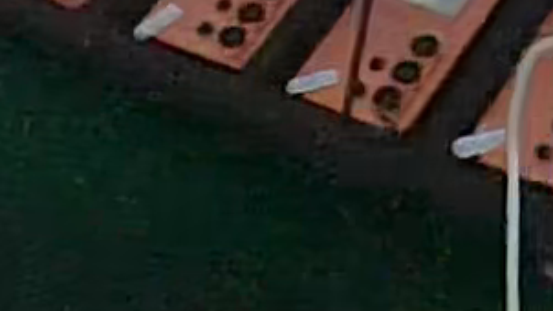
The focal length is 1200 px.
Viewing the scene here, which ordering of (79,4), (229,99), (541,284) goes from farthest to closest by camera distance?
(79,4) → (229,99) → (541,284)

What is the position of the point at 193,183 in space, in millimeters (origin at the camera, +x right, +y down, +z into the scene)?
(-42, 14, 615)

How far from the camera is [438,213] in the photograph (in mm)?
585

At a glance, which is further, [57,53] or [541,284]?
[57,53]

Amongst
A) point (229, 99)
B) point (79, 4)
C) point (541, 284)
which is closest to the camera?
point (541, 284)

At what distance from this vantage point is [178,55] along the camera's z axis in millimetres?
678

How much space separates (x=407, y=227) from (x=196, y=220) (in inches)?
4.15

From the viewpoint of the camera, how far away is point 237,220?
600 millimetres

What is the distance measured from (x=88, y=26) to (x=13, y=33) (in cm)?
4.3

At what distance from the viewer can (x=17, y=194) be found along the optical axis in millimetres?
602

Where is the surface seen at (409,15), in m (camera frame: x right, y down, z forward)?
(0.074, -0.078, 0.663)

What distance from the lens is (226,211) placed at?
604 mm

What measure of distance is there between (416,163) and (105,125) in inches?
6.53

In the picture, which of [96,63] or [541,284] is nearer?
[541,284]

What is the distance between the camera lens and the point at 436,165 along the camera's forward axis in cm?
60.0

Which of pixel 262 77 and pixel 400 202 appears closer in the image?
pixel 400 202

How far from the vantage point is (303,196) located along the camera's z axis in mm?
605

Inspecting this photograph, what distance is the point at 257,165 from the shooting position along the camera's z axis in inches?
24.43

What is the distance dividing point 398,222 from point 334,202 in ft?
0.116

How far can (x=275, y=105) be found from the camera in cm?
64.6

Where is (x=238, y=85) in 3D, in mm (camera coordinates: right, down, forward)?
(-20, -39, 658)

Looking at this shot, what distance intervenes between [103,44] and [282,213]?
15.9cm

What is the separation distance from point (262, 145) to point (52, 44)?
141 mm
